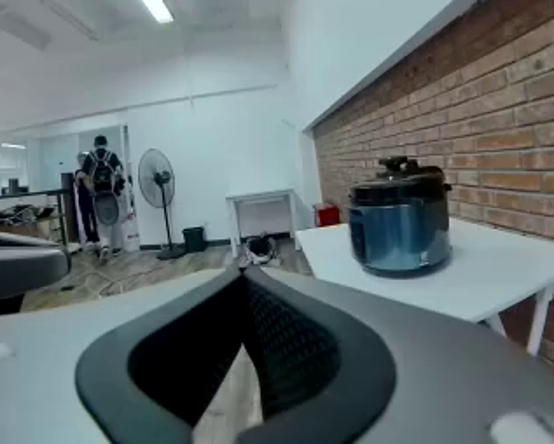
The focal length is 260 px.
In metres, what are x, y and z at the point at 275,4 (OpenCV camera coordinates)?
(0.053, -2.772, 2.639)

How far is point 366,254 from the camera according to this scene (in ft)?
2.129

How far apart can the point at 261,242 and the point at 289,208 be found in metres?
0.662

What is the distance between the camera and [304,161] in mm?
3448

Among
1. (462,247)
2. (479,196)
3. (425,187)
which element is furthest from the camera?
(479,196)

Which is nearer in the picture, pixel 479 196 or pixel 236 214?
pixel 479 196

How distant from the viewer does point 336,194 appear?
270.5 centimetres

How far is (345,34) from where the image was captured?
4.002ft

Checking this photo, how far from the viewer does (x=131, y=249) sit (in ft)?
12.201

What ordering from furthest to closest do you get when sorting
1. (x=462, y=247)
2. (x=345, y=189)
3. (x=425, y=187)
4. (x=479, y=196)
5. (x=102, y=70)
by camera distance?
1. (x=102, y=70)
2. (x=345, y=189)
3. (x=479, y=196)
4. (x=462, y=247)
5. (x=425, y=187)

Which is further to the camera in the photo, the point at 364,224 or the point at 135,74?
the point at 135,74

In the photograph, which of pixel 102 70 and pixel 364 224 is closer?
pixel 364 224

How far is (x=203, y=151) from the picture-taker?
3.419 m

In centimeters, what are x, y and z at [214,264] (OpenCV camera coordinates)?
(-72.4, 51.9, 312.4)

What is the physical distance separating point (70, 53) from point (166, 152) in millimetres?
2486

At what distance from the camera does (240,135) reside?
340.0 centimetres

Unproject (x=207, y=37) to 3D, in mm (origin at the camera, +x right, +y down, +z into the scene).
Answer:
(-974, -2591, 3025)

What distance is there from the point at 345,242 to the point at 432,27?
2.609ft

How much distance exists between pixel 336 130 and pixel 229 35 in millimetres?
2293

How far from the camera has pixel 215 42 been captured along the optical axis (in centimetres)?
305.4

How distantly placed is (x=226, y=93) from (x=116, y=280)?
9.006 feet

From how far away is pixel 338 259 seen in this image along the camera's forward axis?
817mm

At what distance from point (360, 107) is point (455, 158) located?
2.995 ft
